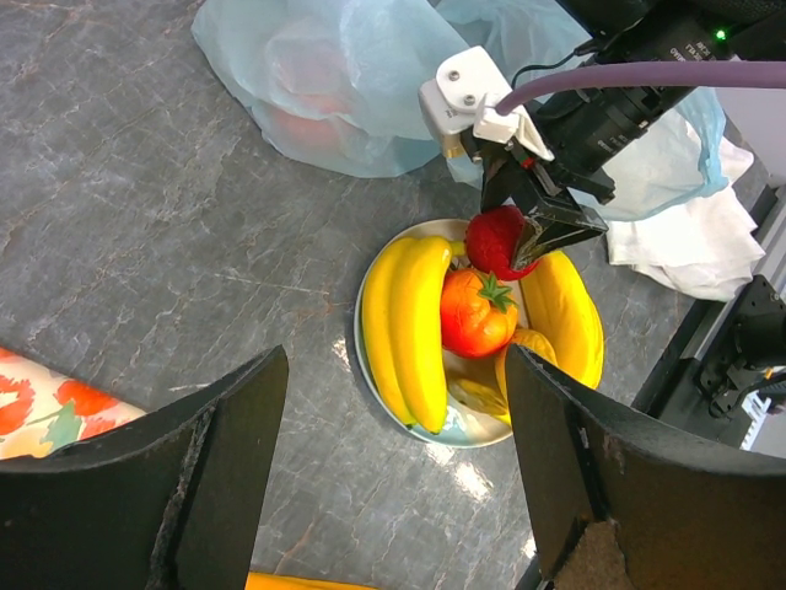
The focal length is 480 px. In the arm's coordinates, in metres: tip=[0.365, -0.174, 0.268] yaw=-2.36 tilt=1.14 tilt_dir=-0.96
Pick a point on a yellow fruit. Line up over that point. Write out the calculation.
Yellow fruit: pixel (375, 304)
Where the gripper would land: (291, 389)
Offset right in the picture: about 0.059 m
Offset up in the picture: about 0.067 m
Picture right, in the arm's axes = (cos(yaw), sin(yaw)) = (cos(-2.36), sin(-2.36)) = (-0.710, -0.704)
Picture up, in the arm's axes = (-sin(yaw), cos(yaw)) = (0.704, -0.710)
Move = offset right * picture right + offset up * picture up = 0.059 * (-0.710, -0.704) + 0.067 * (0.704, -0.710) = (0.005, -0.089) m
Goal = tip + move = (0.365, -0.174) + (0.005, -0.089) = (0.370, -0.263) m
Distance to move = sqrt(0.005^2 + (-0.089)^2) = 0.089 m
Lined up already (within 0.02 m)? 0.089 >= 0.02, so no
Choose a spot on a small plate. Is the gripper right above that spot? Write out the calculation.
Small plate: pixel (468, 429)
Where the gripper would land: (291, 389)
Offset right in the picture: about 0.155 m
Offset up in the picture: about -0.034 m
Picture right, in the arm's axes = (cos(yaw), sin(yaw)) = (cos(-2.36), sin(-2.36)) = (-0.710, -0.704)
Picture up, in the arm's axes = (-sin(yaw), cos(yaw)) = (0.704, -0.710)
Move = offset right * picture right + offset up * picture up = 0.155 * (-0.710, -0.704) + (-0.034) * (0.704, -0.710) = (-0.134, -0.085) m
Goal = tip + move = (0.365, -0.174) + (-0.134, -0.085) = (0.231, -0.259) m
Distance to move = sqrt((-0.134)^2 + (-0.085)^2) = 0.159 m
Lined up (within 0.02 m)? 0.159 >= 0.02, so no
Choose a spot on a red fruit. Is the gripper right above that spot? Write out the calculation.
Red fruit: pixel (495, 230)
Where the gripper would land: (291, 389)
Offset right in the picture: about 0.153 m
Offset up in the picture: about 0.129 m
Picture right, in the arm's axes = (cos(yaw), sin(yaw)) = (cos(-2.36), sin(-2.36)) = (-0.710, -0.704)
Picture up, in the arm's axes = (-sin(yaw), cos(yaw)) = (0.704, -0.710)
Move = offset right * picture right + offset up * picture up = 0.153 * (-0.710, -0.704) + 0.129 * (0.704, -0.710) = (-0.018, -0.199) m
Goal = tip + move = (0.365, -0.174) + (-0.018, -0.199) = (0.347, -0.373) m
Distance to move = sqrt((-0.018)^2 + (-0.199)^2) = 0.200 m
Lined up (within 0.02 m)? 0.200 >= 0.02, so no
